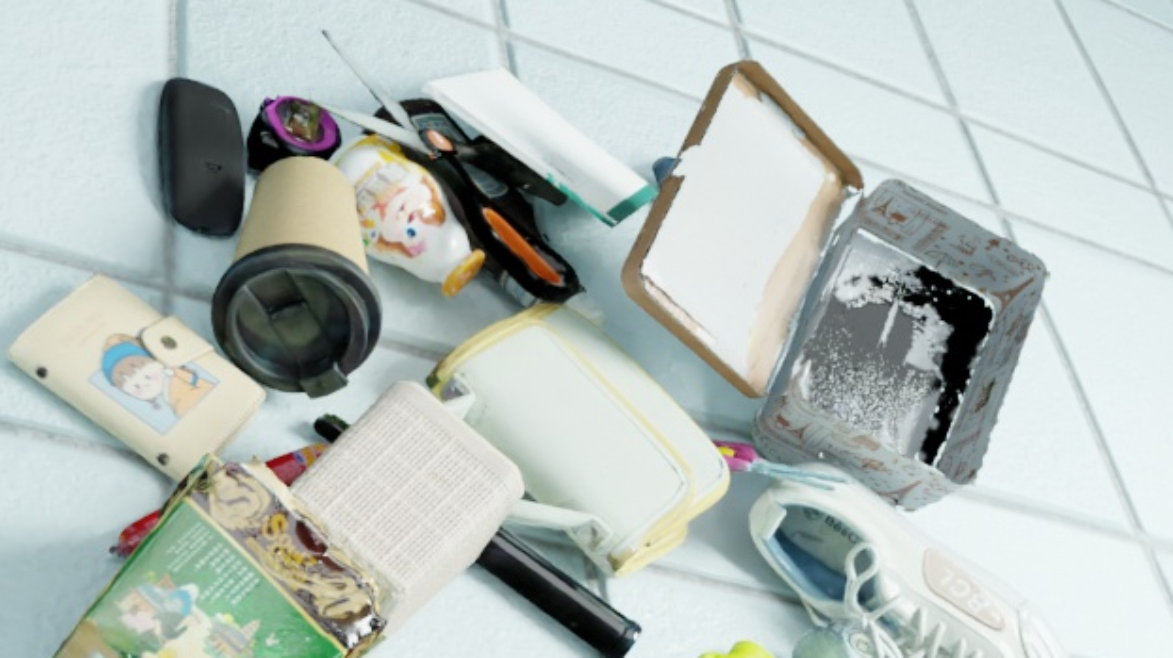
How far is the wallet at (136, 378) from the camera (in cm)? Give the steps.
Edge pixels: (49, 308), (231, 440)
True size parallel to the image plane ~ 11.8 cm
Size in the image = sqrt((231 - 49)**2 + (440 - 308)**2) = 225 px
Focal length ~ 1730 px
Depth = focal length * true size / size in the image = 1730 * 11.8 / 225 = 90.7 cm
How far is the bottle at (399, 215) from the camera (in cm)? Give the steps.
Edge pixels: (355, 139), (451, 295)
True size parallel to the image plane ~ 11.2 cm
Size in the image = sqrt((451 - 355)**2 + (295 - 139)**2) = 183 px
Depth = focal length * true size / size in the image = 1730 * 11.2 / 183 = 105.9 cm
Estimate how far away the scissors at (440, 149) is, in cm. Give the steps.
Edge pixels: (324, 32), (577, 295)
True size parallel to the image plane ~ 22.5 cm
Size in the image = sqrt((577 - 324)**2 + (295 - 32)**2) = 365 px
Depth = focal length * true size / size in the image = 1730 * 22.5 / 365 = 106.6 cm
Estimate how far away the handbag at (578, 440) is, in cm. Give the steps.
Edge pixels: (479, 331), (685, 538)
True size parallel to the image plane ~ 16.7 cm
Size in the image = sqrt((685 - 479)**2 + (538 - 331)**2) = 292 px
Depth = focal length * true size / size in the image = 1730 * 16.7 / 292 = 98.9 cm
